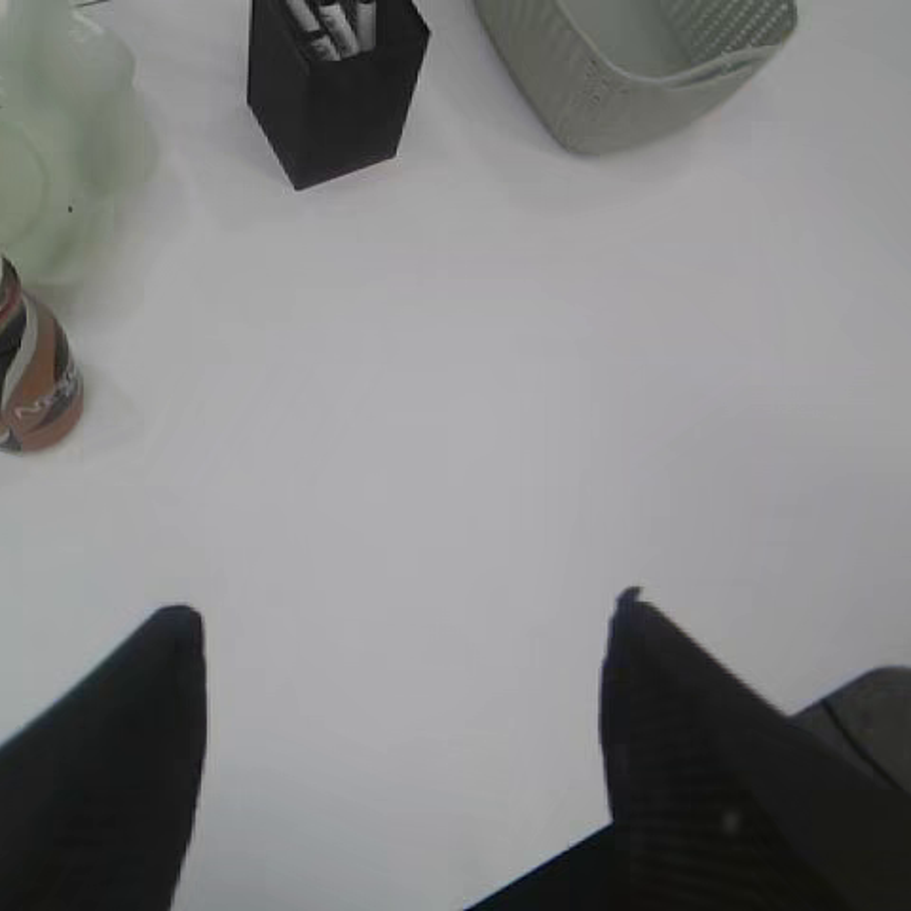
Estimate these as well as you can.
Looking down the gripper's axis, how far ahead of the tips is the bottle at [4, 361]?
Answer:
0.280 metres
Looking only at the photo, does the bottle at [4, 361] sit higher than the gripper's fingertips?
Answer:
yes
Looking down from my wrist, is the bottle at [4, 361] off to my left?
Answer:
yes
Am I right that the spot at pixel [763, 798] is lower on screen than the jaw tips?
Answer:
yes
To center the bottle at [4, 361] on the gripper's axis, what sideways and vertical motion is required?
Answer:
0.167 metres left; 0.045 metres down
